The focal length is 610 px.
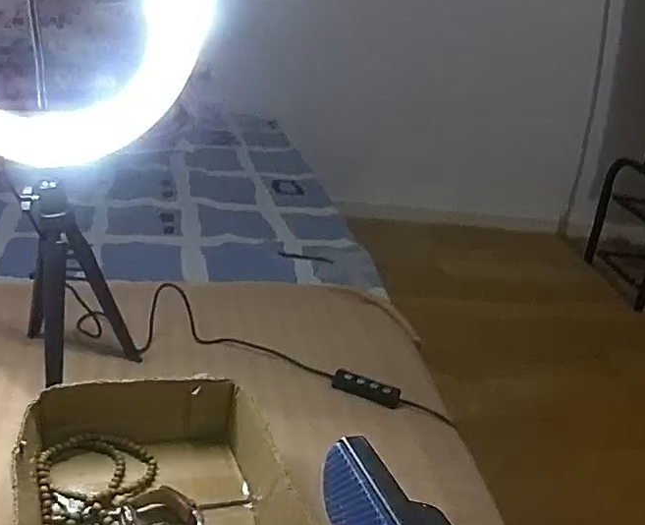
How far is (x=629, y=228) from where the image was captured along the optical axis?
2.217 metres

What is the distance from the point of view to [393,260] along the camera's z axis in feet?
5.670

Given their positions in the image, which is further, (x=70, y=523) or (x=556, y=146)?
(x=556, y=146)

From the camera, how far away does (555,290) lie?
1717 mm

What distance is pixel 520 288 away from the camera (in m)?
1.691

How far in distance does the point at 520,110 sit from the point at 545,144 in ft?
0.535

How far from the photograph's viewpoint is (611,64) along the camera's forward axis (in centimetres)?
193.3

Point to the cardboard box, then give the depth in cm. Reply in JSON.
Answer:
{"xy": [292, 514], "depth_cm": 37.1}

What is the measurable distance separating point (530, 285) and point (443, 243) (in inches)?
12.85

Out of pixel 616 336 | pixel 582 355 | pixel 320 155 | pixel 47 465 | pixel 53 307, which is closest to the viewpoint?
pixel 47 465

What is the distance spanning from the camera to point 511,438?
1.096 meters

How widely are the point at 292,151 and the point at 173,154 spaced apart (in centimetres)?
30.1

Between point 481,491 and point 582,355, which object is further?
point 582,355

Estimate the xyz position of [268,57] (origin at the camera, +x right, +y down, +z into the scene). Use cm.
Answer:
(-13.3, -59.0, 168.4)

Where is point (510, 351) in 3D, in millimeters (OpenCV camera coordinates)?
(455, 200, 1383)

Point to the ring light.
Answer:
(55, 8)

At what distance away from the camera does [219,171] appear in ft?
3.960

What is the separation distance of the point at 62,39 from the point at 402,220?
1.265 meters

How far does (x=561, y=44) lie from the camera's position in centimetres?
186.4
